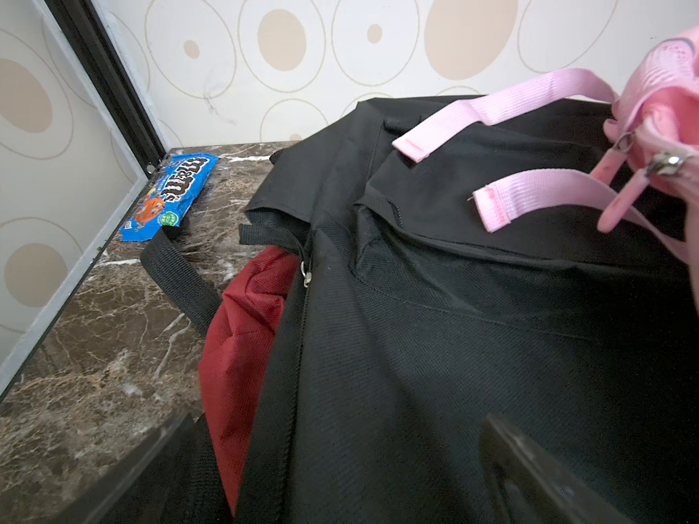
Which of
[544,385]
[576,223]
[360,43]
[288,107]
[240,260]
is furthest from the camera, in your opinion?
[288,107]

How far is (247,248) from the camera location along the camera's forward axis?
259mm

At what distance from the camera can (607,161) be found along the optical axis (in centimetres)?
16.9

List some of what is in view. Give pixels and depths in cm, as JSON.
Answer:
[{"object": "blue candy packet", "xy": [171, 194], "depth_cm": 28.6}, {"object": "black backpack", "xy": [441, 317], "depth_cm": 14.5}, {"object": "metal slider", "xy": [304, 273], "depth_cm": 15.2}]

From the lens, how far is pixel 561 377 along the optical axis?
129mm

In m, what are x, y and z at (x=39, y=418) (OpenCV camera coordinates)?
(-0.195, 0.092, 0.174)

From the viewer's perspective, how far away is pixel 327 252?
5.87 inches

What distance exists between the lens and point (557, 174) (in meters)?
0.17

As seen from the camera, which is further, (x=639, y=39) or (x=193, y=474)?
(x=639, y=39)

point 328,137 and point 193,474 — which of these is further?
point 328,137

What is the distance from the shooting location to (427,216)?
0.18 m

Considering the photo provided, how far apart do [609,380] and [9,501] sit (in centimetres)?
30.2

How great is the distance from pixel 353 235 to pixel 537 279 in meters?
0.10

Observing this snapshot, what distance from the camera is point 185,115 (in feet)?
1.26

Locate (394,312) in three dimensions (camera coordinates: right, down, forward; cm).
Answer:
(2.2, 2.3, 14.4)

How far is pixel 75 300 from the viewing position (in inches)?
9.13

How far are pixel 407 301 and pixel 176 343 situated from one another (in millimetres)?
166

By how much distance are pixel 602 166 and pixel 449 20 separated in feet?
0.88
